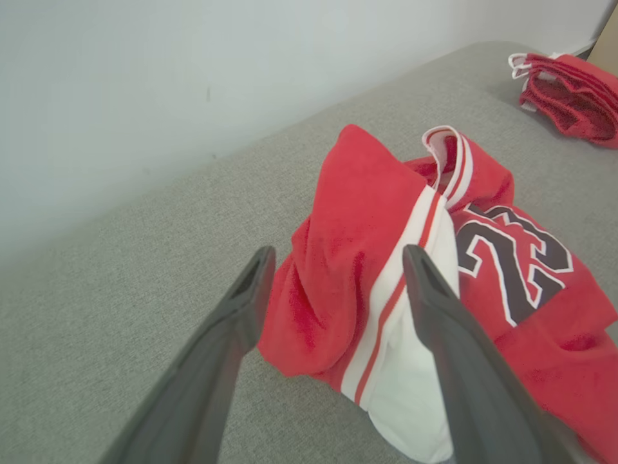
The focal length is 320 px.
[request] Need depth of the spot at pixel (x=482, y=22) from the camera. I need it in inches.
[reply] 24.8
[request] Which is at a greater distance from the camera, the spot at pixel (x=435, y=336) or the spot at pixel (x=183, y=241)?
[reply] spot at pixel (x=183, y=241)
[request] Compute the norm of the vector from the spot at pixel (x=237, y=231) to the spot at pixel (x=6, y=154). I need it in inches.
[reply] 11.7
[request] Say the depth of the spot at pixel (x=6, y=154). I need it in inches.
[reply] 14.1
[request] From where this photo was taken, how far away is the spot at pixel (x=446, y=229)? I need it in inches.
[reply] 6.1
[request] Range to the spot at pixel (x=421, y=412)? I need it in inches.
[reply] 5.3
[request] i need the depth for the spot at pixel (x=237, y=231)
I need it in inches.
[reply] 10.8
